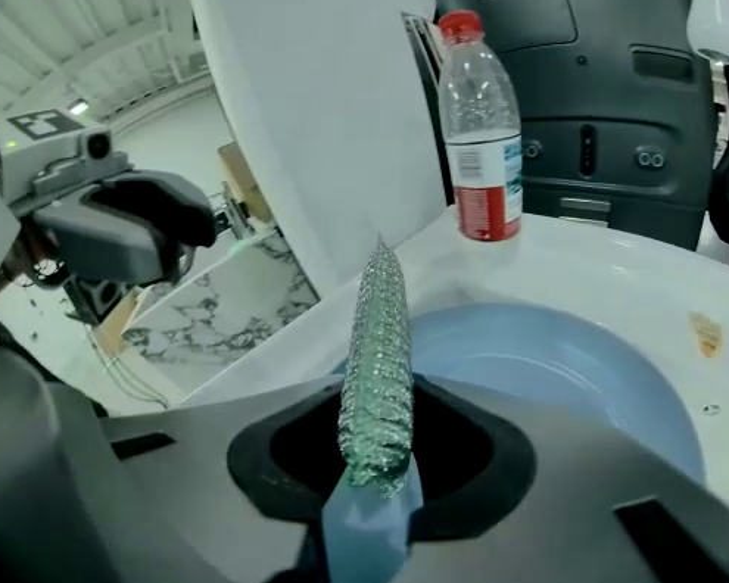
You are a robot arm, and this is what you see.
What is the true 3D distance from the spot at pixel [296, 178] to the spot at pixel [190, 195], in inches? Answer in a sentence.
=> The actual distance between the spot at pixel [296, 178] and the spot at pixel [190, 195] is close to 5.1 inches.
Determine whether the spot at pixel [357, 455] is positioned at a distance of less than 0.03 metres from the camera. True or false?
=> False.
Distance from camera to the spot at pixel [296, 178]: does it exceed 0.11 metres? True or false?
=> True.
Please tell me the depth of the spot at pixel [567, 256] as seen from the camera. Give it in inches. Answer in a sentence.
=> Seen from the camera, the spot at pixel [567, 256] lies at a depth of 6.5 inches.
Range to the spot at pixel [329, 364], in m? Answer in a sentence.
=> Seen from the camera, the spot at pixel [329, 364] lies at a depth of 0.194 metres.
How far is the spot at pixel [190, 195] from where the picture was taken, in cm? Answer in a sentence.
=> Measured from the camera, the spot at pixel [190, 195] is 10.7 centimetres away.
